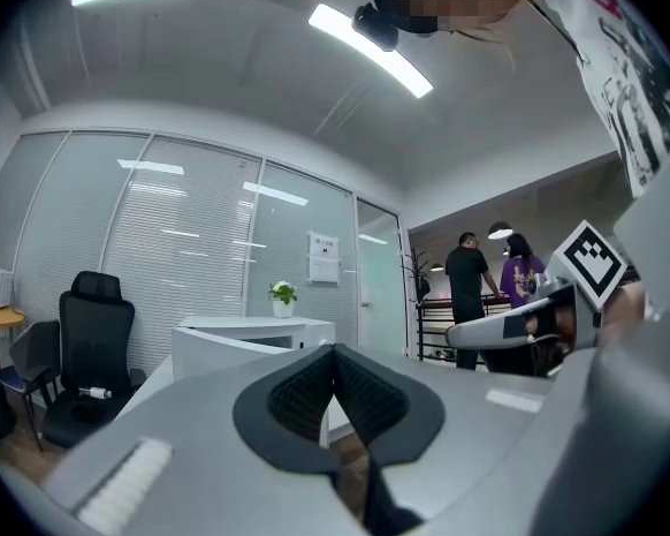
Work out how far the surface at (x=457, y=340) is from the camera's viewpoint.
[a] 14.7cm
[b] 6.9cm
a

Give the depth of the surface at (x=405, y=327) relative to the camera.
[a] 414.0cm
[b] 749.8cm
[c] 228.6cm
c

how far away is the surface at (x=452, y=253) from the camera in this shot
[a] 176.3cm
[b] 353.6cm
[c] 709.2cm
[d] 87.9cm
a

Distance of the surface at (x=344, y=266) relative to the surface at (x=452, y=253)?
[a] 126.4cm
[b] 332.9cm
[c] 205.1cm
a

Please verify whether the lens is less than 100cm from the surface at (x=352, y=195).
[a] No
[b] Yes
a

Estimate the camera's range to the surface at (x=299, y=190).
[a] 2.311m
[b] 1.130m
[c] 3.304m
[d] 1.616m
d

